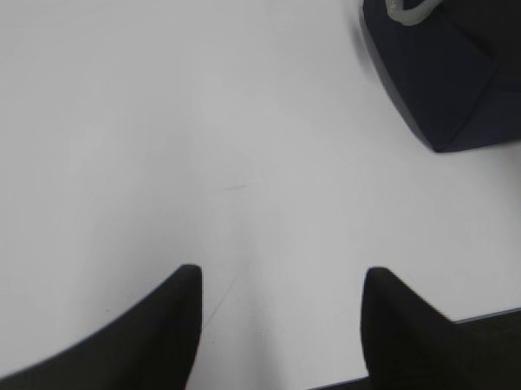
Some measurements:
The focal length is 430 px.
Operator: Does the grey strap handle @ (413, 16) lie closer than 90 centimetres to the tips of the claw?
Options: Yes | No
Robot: Yes
